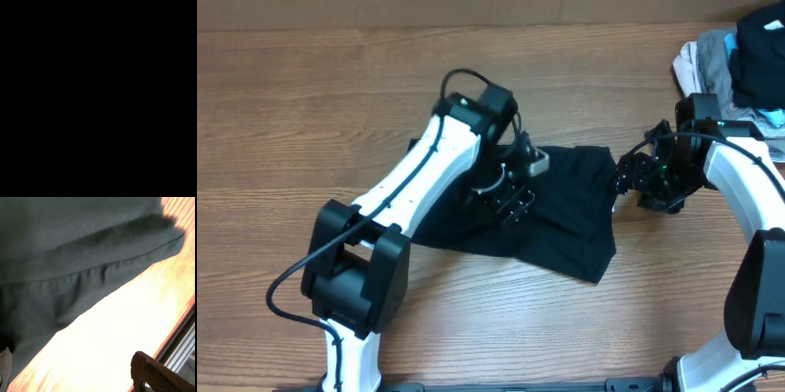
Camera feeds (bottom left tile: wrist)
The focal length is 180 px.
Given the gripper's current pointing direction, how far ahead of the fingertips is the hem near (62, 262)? 8.4 centimeters more.
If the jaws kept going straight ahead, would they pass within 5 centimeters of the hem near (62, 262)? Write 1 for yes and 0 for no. 1
